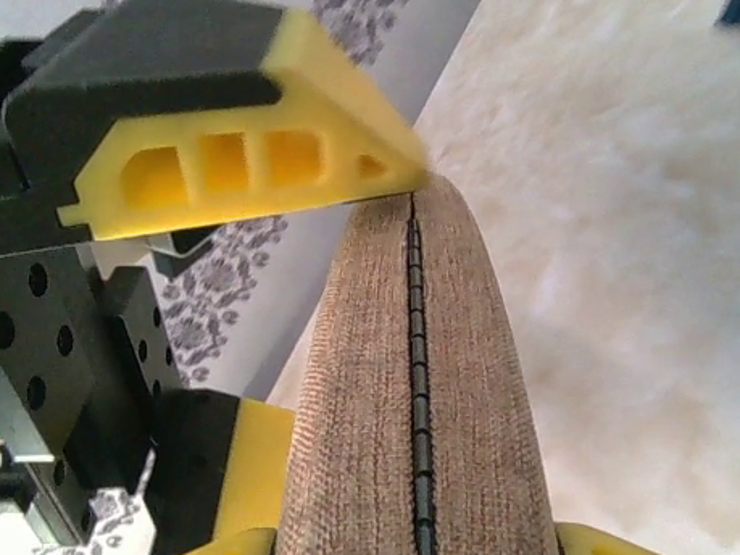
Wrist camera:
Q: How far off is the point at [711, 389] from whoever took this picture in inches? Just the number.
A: 8.8
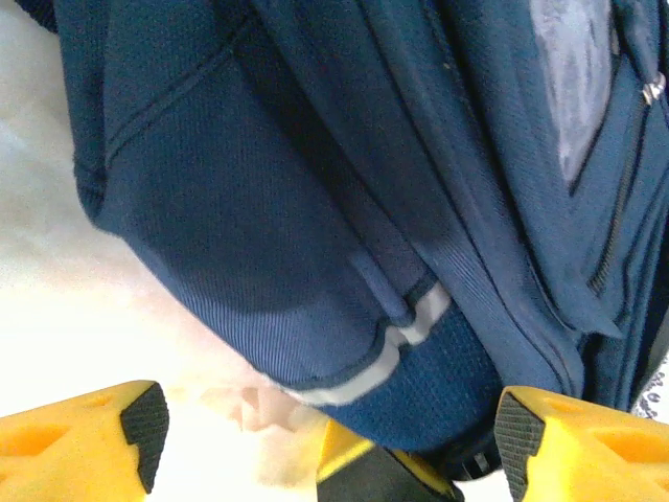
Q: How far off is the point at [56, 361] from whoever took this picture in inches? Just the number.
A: 5.0
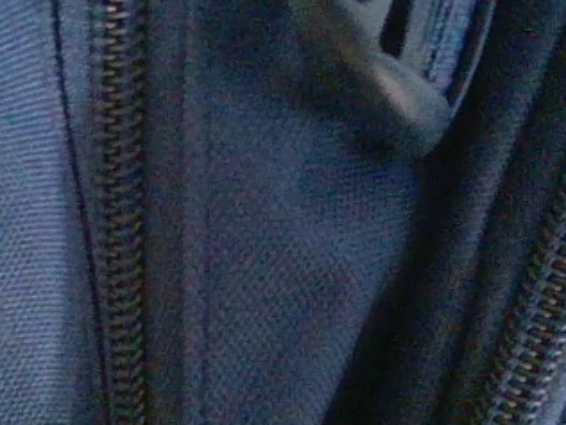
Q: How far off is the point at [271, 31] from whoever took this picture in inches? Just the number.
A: 3.4
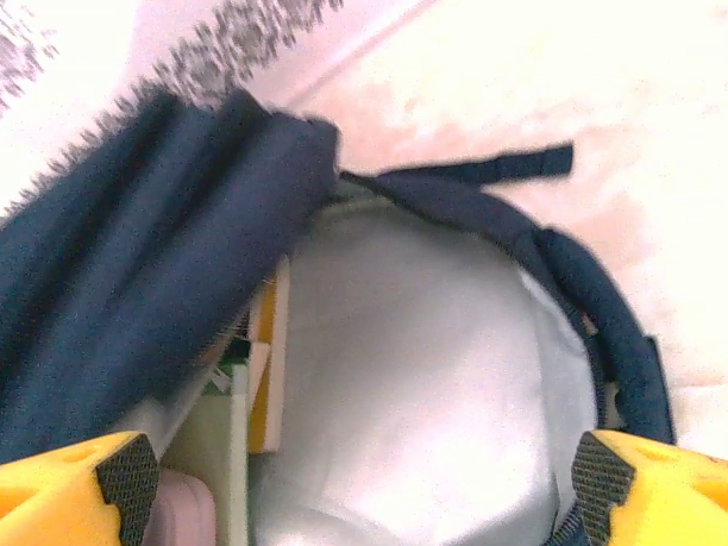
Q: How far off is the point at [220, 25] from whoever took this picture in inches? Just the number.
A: 17.8
